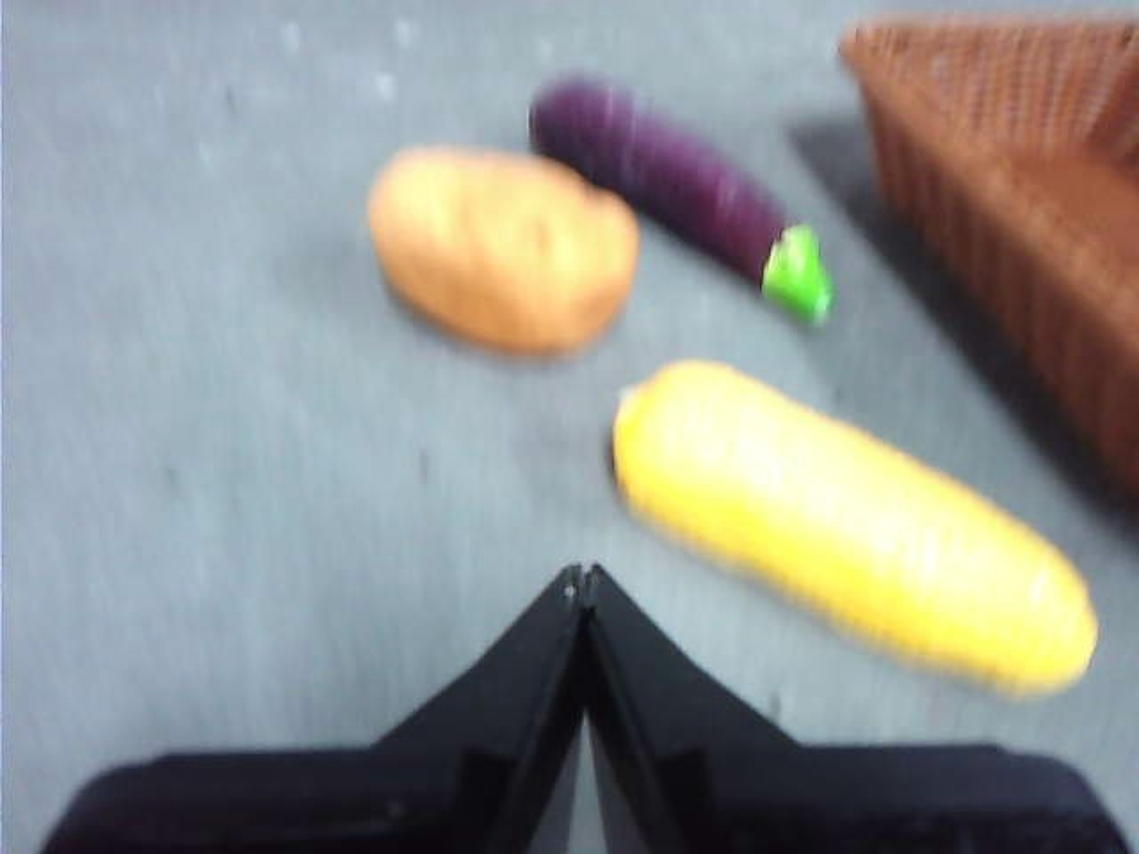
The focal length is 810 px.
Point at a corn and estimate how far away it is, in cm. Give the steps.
Location: (872, 538)
Edge pixels: (622, 407), (1089, 657)
Apparent span = sqrt((1089 - 622)**2 + (657 - 407)**2) = 530 px
Actual span ~ 13.6 cm
Distance from the camera = focal length * actual span / apparent span = 810 * 13.6 / 530 = 20.8 cm
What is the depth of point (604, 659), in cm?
9.8
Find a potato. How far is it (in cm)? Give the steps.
Location: (504, 248)
Edge pixels: (371, 223), (631, 275)
Apparent span = sqrt((631 - 371)**2 + (275 - 223)**2) = 265 px
Actual span ~ 8.8 cm
Distance from the camera = focal length * actual span / apparent span = 810 * 8.8 / 265 = 26.9 cm
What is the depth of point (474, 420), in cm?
26.9
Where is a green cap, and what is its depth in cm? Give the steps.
Location: (796, 280)
Edge pixels: (786, 308), (818, 245)
Apparent span = sqrt((818 - 786)**2 + (308 - 245)**2) = 71 px
Actual span ~ 2.7 cm
Distance from the camera = focal length * actual span / apparent span = 810 * 2.7 / 71 = 30.8 cm
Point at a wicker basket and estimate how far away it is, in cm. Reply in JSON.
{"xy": [1002, 120], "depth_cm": 41.0}
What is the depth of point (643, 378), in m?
0.291
